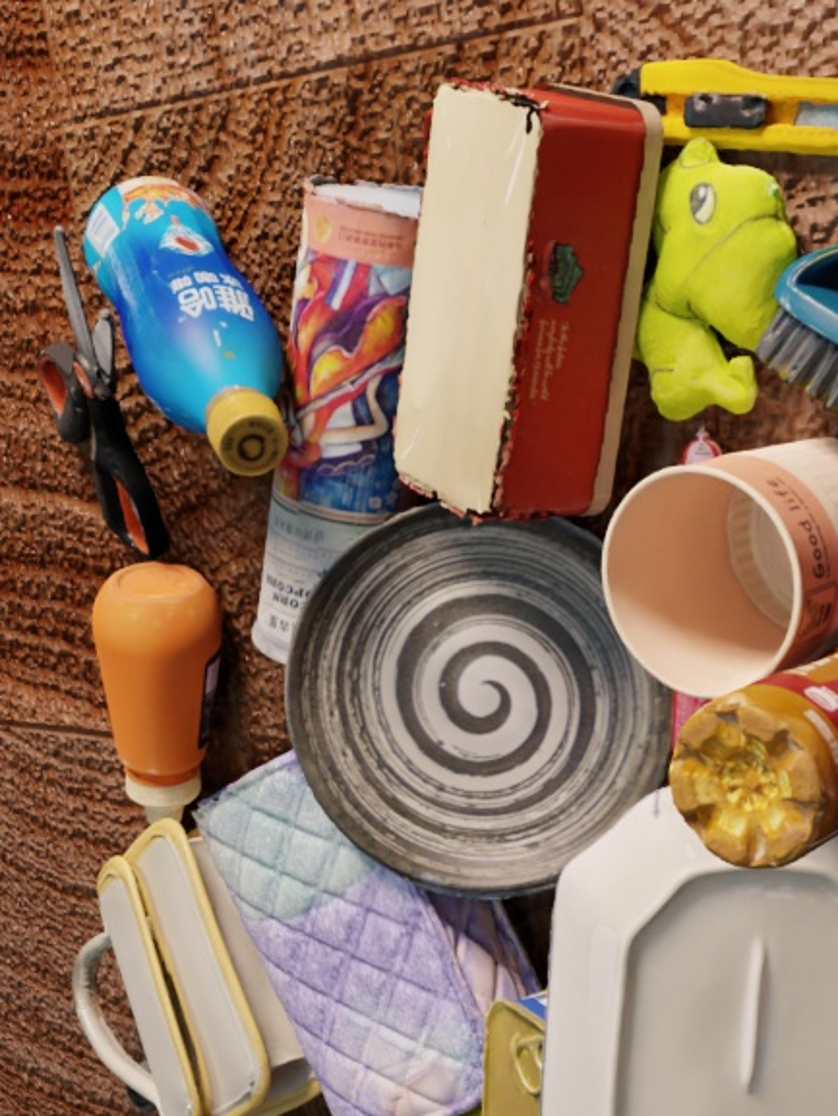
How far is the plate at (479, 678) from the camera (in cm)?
79.3
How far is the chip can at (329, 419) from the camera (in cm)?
80.4
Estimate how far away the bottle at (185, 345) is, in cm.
79.2
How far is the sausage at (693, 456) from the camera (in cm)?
74.2
